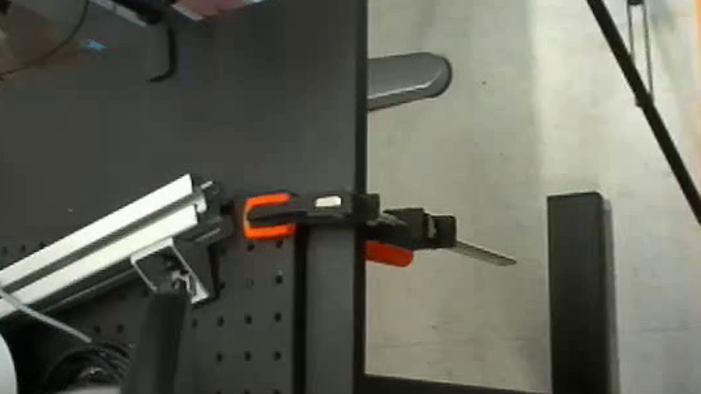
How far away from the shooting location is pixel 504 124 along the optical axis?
56.16 inches

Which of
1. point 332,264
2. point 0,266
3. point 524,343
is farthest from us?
point 524,343

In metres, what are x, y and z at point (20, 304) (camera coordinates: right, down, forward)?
(-0.260, 0.085, 0.739)

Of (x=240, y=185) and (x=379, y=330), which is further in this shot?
(x=379, y=330)

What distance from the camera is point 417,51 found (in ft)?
5.070

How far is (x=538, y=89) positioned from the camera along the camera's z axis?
140.9cm

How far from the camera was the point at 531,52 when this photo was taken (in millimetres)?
1429

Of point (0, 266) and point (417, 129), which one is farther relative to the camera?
point (417, 129)

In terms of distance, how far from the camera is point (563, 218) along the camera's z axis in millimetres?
1308

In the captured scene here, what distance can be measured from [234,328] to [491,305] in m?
0.766

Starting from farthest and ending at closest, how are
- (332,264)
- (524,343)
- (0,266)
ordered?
1. (524,343)
2. (0,266)
3. (332,264)

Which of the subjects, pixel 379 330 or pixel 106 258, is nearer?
pixel 106 258

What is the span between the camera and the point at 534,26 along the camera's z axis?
1.436 meters

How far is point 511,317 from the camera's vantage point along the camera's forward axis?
1348 millimetres

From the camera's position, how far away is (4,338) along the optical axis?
766 mm

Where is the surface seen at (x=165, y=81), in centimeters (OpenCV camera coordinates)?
(-15.0, -9.3, 77.0)

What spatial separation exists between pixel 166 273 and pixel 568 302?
0.719 m

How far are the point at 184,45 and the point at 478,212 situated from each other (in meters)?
0.737

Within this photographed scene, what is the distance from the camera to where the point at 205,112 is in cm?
73.5

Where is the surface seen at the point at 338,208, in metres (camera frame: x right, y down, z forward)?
(-0.008, 0.007, 0.630)

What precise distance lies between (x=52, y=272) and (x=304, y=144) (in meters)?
0.227

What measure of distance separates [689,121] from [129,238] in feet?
2.811

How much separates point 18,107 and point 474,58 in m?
0.793
